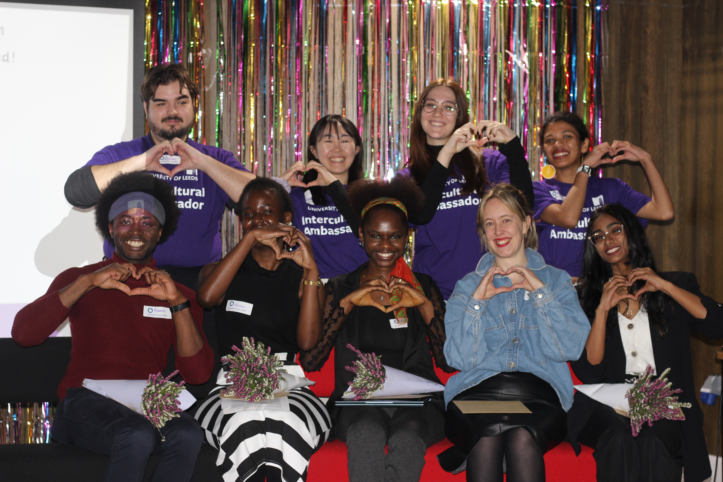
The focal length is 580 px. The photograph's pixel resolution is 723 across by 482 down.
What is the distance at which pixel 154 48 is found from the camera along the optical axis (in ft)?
14.1

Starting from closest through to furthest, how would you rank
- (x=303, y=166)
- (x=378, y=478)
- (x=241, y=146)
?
1. (x=378, y=478)
2. (x=303, y=166)
3. (x=241, y=146)

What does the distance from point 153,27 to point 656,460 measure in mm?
4156

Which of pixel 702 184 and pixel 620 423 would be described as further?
pixel 702 184

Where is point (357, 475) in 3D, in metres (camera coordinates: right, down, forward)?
(-0.01, 0.88, 2.18)

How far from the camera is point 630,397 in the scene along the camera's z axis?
7.91 ft

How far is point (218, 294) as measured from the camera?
104 inches

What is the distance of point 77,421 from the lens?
7.73 feet

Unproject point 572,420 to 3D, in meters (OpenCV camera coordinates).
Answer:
(0.92, 0.79, 2.55)

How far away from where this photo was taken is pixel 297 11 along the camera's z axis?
4.42 m

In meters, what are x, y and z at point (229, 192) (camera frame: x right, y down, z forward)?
(-0.74, -0.27, 3.27)

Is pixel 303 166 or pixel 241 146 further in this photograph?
pixel 241 146

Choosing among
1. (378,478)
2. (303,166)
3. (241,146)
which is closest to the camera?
(378,478)

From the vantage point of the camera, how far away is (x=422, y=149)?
133 inches

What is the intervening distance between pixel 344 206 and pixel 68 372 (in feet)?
5.23

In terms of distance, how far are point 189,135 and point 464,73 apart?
2.16 m

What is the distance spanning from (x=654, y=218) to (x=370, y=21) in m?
2.50

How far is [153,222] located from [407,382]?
4.50 feet

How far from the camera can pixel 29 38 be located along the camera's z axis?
3635mm

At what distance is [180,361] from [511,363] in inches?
57.1

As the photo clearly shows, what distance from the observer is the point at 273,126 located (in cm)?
439

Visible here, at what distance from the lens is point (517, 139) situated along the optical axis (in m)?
3.22
